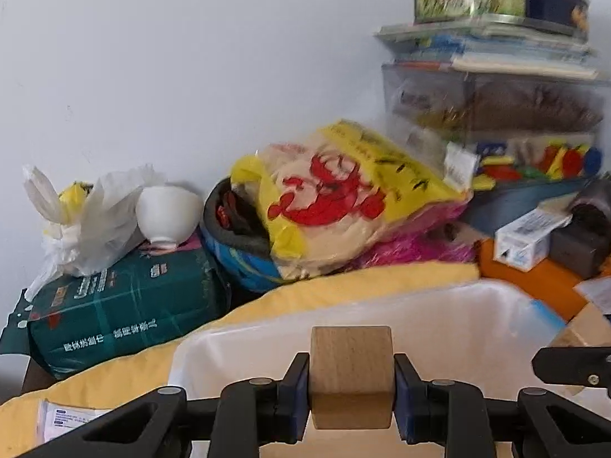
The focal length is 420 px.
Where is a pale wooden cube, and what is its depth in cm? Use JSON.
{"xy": [352, 375], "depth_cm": 12.3}
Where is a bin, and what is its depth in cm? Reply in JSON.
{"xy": [469, 314], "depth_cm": 32.4}
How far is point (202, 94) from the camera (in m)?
0.532
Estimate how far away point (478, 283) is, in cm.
32.1
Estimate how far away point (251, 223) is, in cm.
50.9
